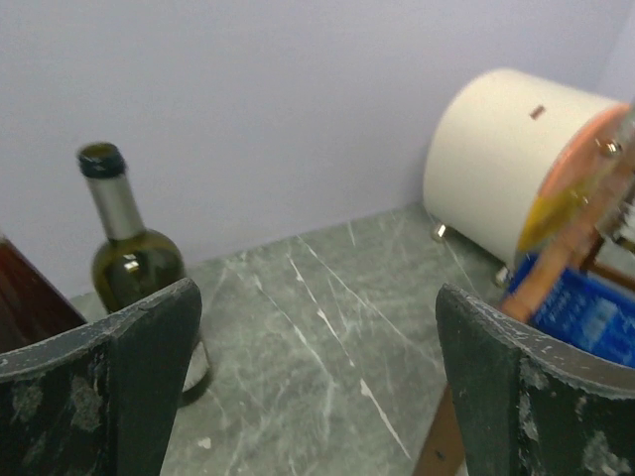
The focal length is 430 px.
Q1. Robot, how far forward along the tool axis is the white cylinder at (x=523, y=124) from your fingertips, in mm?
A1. Around 342 millimetres forward.

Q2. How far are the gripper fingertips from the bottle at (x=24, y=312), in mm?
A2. About 251 millimetres from the bottle at (x=24, y=312).

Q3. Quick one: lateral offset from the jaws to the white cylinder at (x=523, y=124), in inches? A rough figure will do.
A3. Probably 9 inches to the right.

